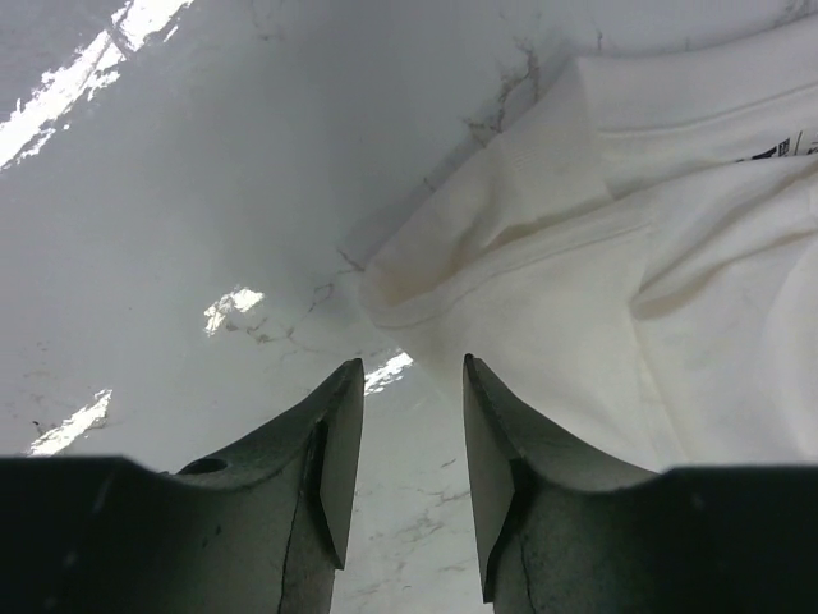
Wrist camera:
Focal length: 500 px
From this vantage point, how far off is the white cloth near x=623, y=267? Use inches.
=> 7
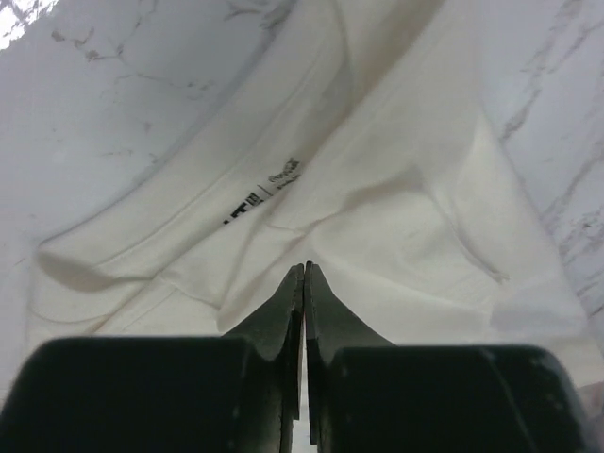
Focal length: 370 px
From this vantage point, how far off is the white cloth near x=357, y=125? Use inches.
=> 6
